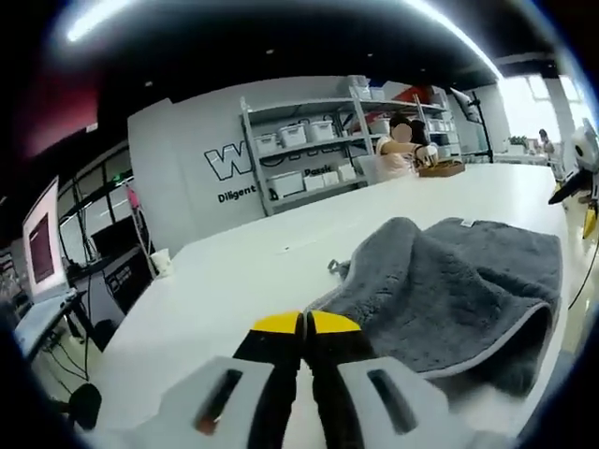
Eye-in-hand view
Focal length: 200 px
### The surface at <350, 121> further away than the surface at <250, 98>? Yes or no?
yes

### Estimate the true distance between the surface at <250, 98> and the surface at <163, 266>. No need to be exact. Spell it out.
two hundred seventy-nine centimetres

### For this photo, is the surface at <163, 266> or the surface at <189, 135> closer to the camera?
the surface at <163, 266>

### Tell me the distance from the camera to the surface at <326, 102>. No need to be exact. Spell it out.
two hundred twenty-five centimetres

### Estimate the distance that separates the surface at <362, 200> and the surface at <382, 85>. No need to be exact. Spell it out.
three hundred ninety-three centimetres

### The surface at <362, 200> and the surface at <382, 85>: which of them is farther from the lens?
the surface at <382, 85>

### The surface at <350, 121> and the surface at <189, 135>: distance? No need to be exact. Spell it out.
two hundred fifty-six centimetres

